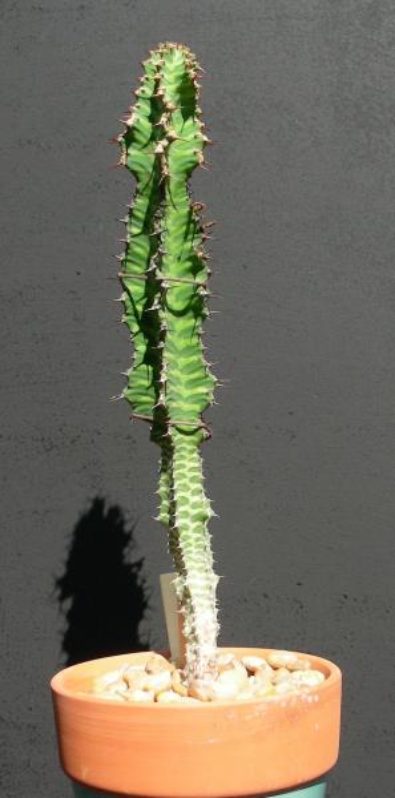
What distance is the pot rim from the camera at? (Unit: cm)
64.9
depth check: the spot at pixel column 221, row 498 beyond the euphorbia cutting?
Yes
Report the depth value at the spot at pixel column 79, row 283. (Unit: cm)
85.5
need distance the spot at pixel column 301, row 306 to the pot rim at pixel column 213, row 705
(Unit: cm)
27.5
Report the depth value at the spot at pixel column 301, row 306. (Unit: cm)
85.9
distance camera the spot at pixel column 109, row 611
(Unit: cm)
85.3
